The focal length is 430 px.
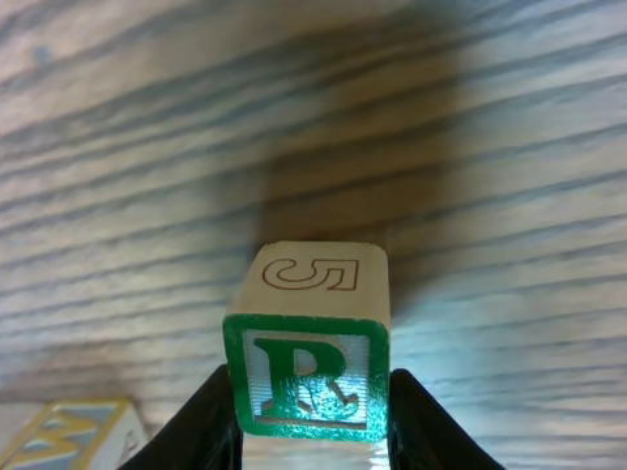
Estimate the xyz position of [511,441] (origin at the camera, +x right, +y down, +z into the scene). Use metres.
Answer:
(0.056, 0.058, 0.117)

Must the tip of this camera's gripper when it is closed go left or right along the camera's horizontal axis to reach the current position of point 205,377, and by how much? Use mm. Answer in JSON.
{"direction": "left", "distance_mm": 34}

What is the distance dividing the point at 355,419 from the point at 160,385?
71mm

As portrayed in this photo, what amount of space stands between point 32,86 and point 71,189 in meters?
0.024

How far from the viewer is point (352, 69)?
0.277 ft

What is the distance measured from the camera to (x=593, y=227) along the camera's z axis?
0.090 m

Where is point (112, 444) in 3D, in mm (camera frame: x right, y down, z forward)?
(-56, 59, 120)

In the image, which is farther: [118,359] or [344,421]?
[118,359]

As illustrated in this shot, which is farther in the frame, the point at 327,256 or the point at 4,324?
the point at 4,324

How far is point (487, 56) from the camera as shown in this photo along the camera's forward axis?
8.0cm

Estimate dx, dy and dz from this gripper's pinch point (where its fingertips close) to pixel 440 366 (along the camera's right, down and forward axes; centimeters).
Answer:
(3.1, 0.0, 1.5)

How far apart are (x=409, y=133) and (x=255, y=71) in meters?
0.034

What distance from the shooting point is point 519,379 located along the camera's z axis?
0.108 m

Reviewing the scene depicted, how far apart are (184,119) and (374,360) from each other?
0.211ft

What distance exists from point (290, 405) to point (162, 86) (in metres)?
0.071

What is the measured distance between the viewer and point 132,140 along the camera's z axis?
0.319 ft

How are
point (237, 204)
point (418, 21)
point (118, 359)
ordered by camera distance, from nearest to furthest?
point (418, 21) → point (237, 204) → point (118, 359)

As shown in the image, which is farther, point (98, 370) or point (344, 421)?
point (98, 370)

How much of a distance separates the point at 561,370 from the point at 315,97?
3.57 inches

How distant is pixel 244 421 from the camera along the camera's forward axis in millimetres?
86

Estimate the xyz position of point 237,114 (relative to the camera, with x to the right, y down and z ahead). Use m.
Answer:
(-0.016, -0.026, 0.091)

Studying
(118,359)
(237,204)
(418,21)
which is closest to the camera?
(418,21)

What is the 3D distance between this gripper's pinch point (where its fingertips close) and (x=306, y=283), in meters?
0.027

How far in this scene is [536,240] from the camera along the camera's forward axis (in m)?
0.093

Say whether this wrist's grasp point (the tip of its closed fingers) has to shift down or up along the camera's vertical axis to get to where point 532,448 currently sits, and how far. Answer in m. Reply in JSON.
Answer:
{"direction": "down", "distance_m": 0.026}

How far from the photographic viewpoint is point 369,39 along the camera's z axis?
0.082m

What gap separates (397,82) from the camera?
84 millimetres
